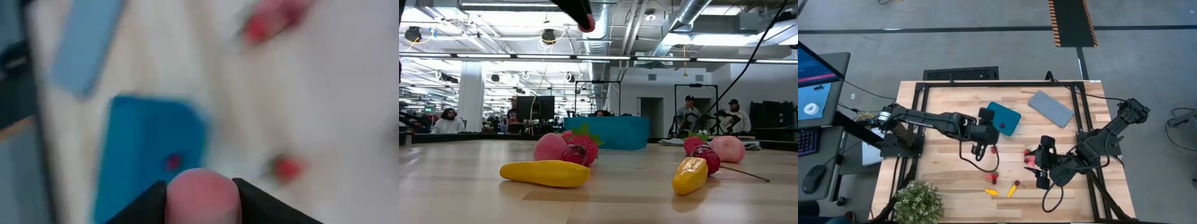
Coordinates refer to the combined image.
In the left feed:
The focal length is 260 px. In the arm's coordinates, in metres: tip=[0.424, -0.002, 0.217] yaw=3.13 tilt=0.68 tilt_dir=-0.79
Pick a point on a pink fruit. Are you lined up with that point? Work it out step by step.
Pink fruit: pixel (201, 209)
Where the gripper would land if lowered straight down: (198, 190)
Gap right in the picture ~ 0.009 m
Gap up in the picture ~ -0.005 m
Picture right, in the arm's axes = (cos(yaw), sin(yaw)) = (cos(3.13), sin(3.13)) = (-1.000, 0.012)
Picture up, in the arm's axes = (-sin(yaw), cos(yaw)) = (-0.012, -1.000)
Move = gap right * picture right + gap up * picture up = 0.009 * (-1.000, 0.012) + (-0.005) * (-0.012, -1.000) = (-0.009, 0.005) m
Goal = tip + move = (0.424, -0.002) + (-0.009, 0.005) = (0.415, 0.003) m
Length of the move = sqrt((-0.009)**2 + 0.005**2) = 0.010 m
Lined up (within 0.02 m)? 0.010 < 0.02, so yes
